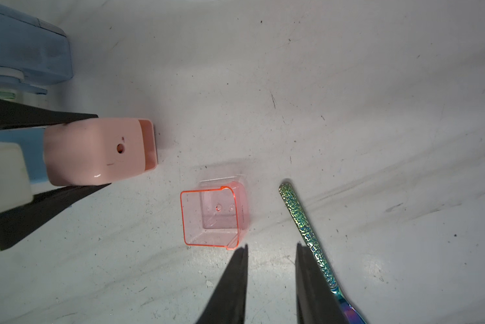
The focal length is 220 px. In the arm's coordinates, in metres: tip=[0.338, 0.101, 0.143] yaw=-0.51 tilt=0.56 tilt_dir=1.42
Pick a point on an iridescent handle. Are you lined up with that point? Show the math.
Iridescent handle: pixel (286, 189)
Going straight down, the gripper lands at: (301, 195)
Gap right in the image ≈ -0.015 m
Gap up in the image ≈ 0.006 m
Image right, in the arm's axes = (cos(yaw), sin(yaw)) = (cos(-0.51), sin(-0.51)) = (0.873, -0.488)
Image up, in the arm's axes = (-sin(yaw), cos(yaw)) = (0.488, 0.873)
Move = gap right * image right + gap up * image up = -0.015 * (0.873, -0.488) + 0.006 * (0.488, 0.873) = (-0.010, 0.013) m
Goal = tip + move = (0.338, 0.101) + (-0.010, 0.013) = (0.328, 0.114) m
Distance to move = sqrt((-0.010)^2 + 0.013^2) = 0.016 m
Lined up (within 0.02 m)? 0.016 < 0.02, so yes
